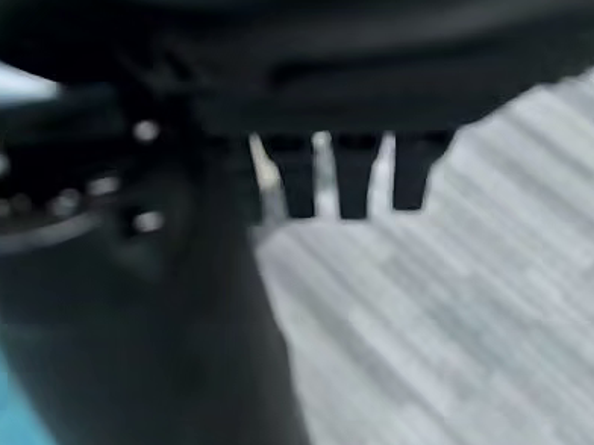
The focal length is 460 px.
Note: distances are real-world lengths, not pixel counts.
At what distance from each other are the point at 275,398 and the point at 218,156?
0.052 meters

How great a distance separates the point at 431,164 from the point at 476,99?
5.2cm

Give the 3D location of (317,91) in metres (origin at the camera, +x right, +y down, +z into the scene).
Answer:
(0.003, -0.018, 0.061)

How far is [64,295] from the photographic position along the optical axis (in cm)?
6.4

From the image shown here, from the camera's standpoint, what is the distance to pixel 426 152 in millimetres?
106

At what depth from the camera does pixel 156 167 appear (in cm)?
6.6

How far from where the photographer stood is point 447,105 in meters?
0.063

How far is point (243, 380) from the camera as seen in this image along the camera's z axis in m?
0.086

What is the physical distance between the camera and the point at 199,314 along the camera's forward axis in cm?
7.6

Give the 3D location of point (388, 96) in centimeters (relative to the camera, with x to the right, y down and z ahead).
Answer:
(1.3, -1.7, 6.2)

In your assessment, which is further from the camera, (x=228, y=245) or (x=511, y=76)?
(x=228, y=245)

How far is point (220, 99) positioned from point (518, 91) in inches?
1.62

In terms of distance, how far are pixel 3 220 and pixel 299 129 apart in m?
0.041

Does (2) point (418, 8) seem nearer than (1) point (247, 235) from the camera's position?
Yes

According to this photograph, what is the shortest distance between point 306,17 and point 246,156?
4.8 cm

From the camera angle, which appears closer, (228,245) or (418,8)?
(418,8)

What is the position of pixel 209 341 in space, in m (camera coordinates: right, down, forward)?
(-0.014, 0.020, 0.079)

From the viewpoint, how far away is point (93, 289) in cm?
6.5

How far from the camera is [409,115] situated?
66mm

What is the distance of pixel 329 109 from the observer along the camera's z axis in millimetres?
64
